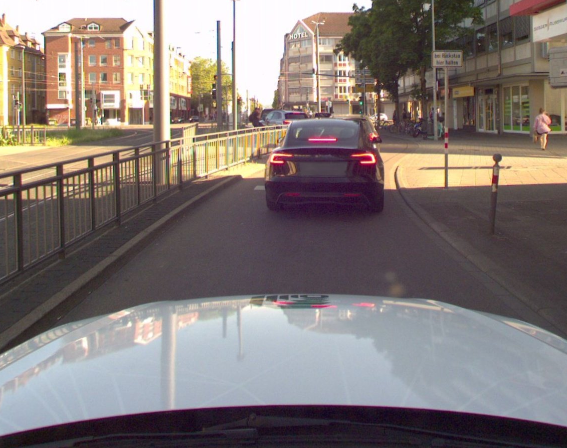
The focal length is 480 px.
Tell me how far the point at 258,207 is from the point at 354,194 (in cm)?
176

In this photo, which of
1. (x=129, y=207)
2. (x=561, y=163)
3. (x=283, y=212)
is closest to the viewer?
(x=129, y=207)

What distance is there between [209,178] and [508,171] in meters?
7.13

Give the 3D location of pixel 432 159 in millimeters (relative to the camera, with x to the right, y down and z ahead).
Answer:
(4537, -1951, 14737)

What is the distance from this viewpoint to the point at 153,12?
30.3 ft

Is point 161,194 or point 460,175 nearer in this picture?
point 161,194

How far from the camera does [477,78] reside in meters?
31.2

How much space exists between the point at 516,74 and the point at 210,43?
57.0ft

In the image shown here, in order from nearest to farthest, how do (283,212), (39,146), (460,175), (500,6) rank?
(283,212)
(460,175)
(39,146)
(500,6)

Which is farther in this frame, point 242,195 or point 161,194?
point 242,195

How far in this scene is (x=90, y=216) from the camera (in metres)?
5.48

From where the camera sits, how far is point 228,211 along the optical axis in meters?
7.70

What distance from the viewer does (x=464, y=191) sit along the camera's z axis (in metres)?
9.02

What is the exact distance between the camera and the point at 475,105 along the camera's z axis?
31932mm

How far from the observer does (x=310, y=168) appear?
6.97 metres

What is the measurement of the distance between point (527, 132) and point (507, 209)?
2151 centimetres

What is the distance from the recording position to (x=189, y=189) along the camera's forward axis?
29.9 ft

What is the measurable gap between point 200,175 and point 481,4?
27.6 metres

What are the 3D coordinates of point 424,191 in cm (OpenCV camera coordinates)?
(264, -63, 915)

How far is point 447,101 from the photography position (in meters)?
37.1

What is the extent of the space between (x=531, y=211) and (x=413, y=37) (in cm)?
2192

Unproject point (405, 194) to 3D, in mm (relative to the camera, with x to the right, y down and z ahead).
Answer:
(2233, -567, 8975)

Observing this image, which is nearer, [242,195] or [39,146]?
[242,195]
